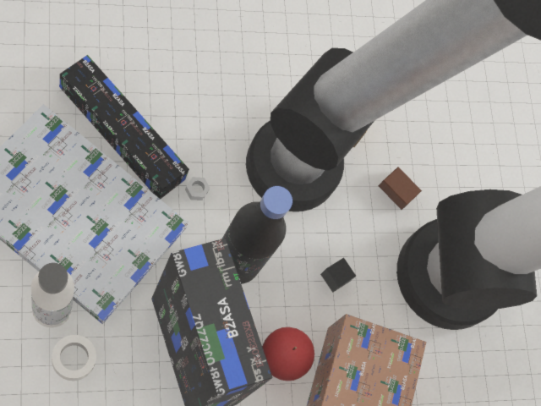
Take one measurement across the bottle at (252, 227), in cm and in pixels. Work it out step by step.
Real span ~ 5.7 cm
Endpoints: (236, 215), (277, 247)
Apparent span = sqrt((277 - 236)**2 + (247 - 215)**2) = 52 px
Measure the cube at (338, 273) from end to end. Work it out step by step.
Real span ~ 3.3 cm
Endpoints: (326, 282), (349, 267)
Apparent span = sqrt((349 - 326)**2 + (282 - 267)**2) = 27 px
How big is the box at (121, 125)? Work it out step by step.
Real span ~ 19.6 cm
Endpoints: (70, 66), (175, 186)
Apparent span = sqrt((175 - 70)**2 + (186 - 66)**2) = 159 px
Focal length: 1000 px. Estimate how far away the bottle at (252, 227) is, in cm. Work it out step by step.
Depth = focal length * real span / apparent span = 1000 * 5.7 / 52 = 109.6 cm
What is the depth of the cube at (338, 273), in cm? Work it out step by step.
Depth = focal length * real span / apparent span = 1000 * 3.3 / 27 = 122.2 cm
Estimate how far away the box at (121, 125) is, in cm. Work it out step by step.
Depth = focal length * real span / apparent span = 1000 * 19.6 / 159 = 123.3 cm
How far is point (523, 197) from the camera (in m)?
1.070
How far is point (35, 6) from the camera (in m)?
1.279
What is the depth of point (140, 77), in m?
1.278
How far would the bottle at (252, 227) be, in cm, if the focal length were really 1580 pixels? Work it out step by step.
Depth = focal length * real span / apparent span = 1580 * 5.7 / 52 = 173.2 cm
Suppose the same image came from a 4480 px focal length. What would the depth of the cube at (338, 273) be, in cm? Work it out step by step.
Depth = focal length * real span / apparent span = 4480 * 3.3 / 27 = 547.6 cm
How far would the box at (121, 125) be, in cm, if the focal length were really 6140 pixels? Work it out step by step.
Depth = focal length * real span / apparent span = 6140 * 19.6 / 159 = 756.9 cm
